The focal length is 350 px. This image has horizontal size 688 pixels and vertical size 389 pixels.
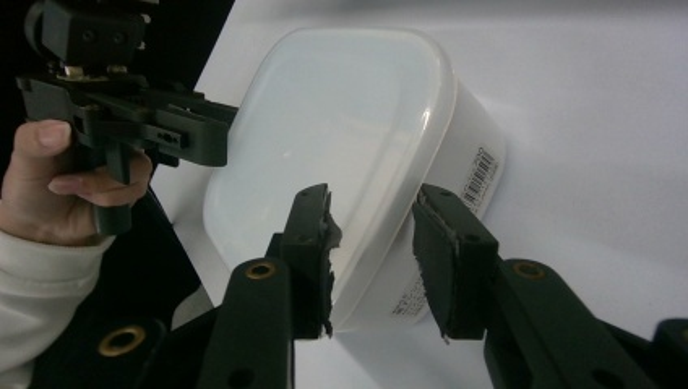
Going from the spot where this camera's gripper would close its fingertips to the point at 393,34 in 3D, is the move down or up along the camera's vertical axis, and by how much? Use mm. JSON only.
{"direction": "up", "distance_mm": 60}

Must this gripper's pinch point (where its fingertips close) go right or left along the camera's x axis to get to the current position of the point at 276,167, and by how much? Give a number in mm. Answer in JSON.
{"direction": "left", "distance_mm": 37}

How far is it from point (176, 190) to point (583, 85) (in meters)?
0.395

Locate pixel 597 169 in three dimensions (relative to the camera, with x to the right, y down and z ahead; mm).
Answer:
(89, -9, 123)

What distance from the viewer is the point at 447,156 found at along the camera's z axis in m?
0.115

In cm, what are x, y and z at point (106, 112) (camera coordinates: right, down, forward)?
(-12.1, -4.2, 17.9)

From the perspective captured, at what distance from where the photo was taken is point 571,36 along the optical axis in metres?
0.142

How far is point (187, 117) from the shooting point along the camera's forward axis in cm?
17.5

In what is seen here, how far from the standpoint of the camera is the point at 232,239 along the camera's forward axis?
0.520 ft

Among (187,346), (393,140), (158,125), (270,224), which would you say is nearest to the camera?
(187,346)

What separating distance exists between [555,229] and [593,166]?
26mm

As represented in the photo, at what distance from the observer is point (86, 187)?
0.228m

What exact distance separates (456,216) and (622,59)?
0.344ft

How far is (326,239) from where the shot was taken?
9.5 centimetres

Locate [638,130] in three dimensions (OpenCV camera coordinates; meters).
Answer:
(0.099, -0.021, 0.118)

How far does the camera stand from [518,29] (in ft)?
0.523

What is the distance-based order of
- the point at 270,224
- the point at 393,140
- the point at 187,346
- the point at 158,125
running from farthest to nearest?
1. the point at 158,125
2. the point at 270,224
3. the point at 393,140
4. the point at 187,346

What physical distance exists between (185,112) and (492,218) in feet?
0.518

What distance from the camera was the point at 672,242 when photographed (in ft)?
0.342

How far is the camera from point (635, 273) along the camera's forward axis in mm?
108

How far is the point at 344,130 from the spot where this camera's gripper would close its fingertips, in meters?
0.032

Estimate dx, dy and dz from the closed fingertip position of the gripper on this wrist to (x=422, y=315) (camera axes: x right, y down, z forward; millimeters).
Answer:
(25, 45, 36)

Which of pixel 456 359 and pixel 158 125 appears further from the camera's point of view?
pixel 158 125

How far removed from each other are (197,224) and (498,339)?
1.062 ft

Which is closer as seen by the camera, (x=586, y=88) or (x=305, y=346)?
(x=586, y=88)

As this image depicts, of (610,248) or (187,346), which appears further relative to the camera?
(610,248)

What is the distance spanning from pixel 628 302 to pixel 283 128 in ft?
0.451
